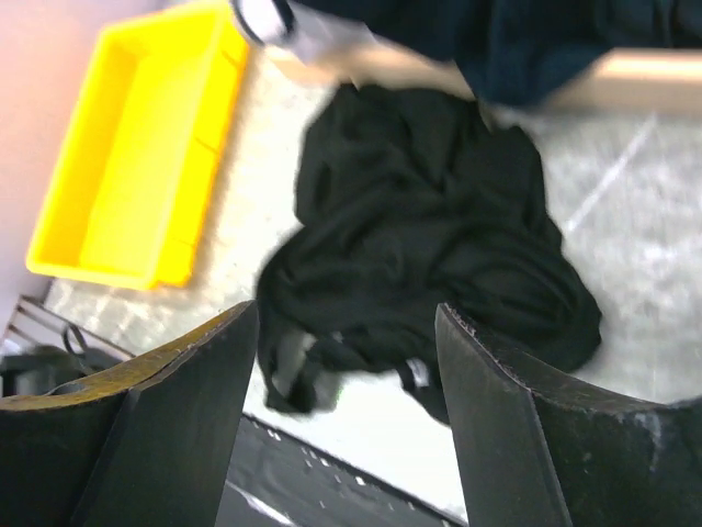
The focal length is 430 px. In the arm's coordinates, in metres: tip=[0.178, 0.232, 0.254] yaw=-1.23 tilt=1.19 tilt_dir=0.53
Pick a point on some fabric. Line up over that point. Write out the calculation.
Fabric: at (422, 214)
Where the gripper would land: (480, 355)
Gap right in the picture ≈ -0.035 m
Gap up in the picture ≈ 0.121 m
Picture right, in the arm's axes = (cos(yaw), sin(yaw)) = (cos(-1.23), sin(-1.23)) = (0.334, -0.942)
Picture up, in the arm's axes = (-sin(yaw), cos(yaw)) = (0.942, 0.334)
Move = gap right * picture right + gap up * picture up = -0.035 * (0.334, -0.942) + 0.121 * (0.942, 0.334) = (0.102, 0.073) m
Target = tip + move = (0.178, 0.232) + (0.102, 0.073) = (0.280, 0.305) m
Distance to move = sqrt(0.102^2 + 0.073^2) = 0.125 m
Lined up before the move (within 0.02 m)? 0.125 >= 0.02, so no
